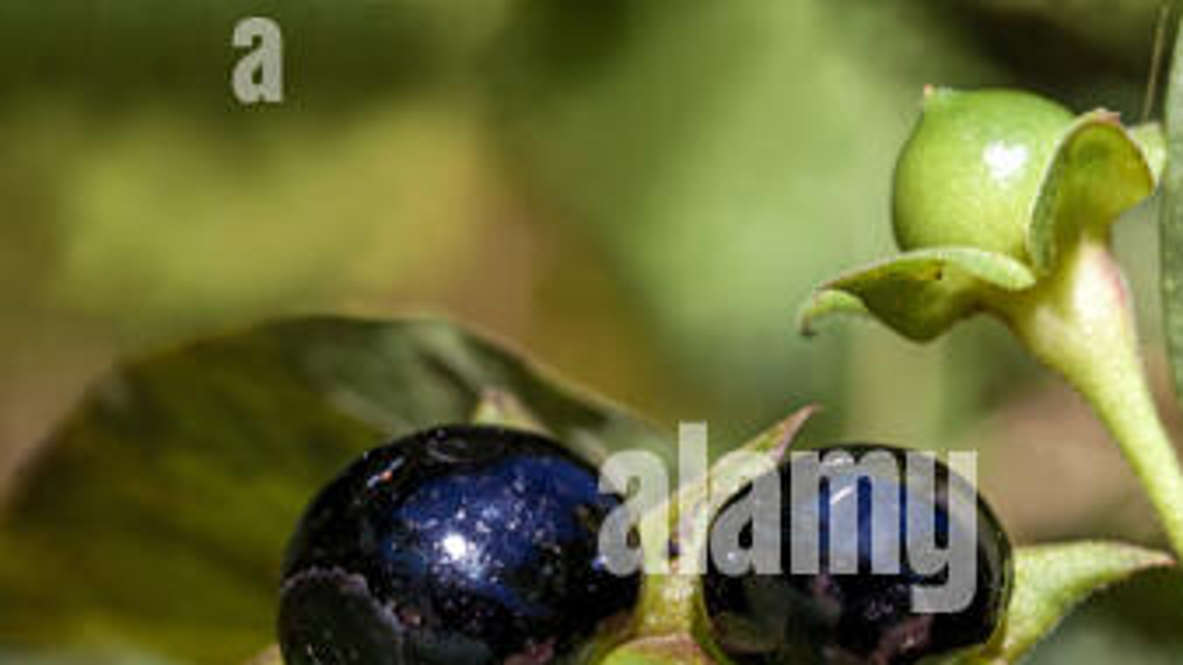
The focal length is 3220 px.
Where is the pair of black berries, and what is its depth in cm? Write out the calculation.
Location: (540, 582)
Edge pixels: (281, 596), (1009, 568)
Apparent span = sqrt((1009 - 281)^2 + (596 - 568)^2) = 729 px
Actual span ≈ 3.0 cm
Distance from the camera = focal length * actual span / apparent span = 3220 * 3.0 / 729 = 13.3 cm
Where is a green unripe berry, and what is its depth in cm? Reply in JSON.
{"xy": [974, 169], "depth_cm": 14.1}
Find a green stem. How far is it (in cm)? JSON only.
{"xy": [1135, 425], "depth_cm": 14.7}
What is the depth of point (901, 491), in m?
0.134
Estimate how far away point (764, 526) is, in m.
0.133
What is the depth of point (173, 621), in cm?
19.0
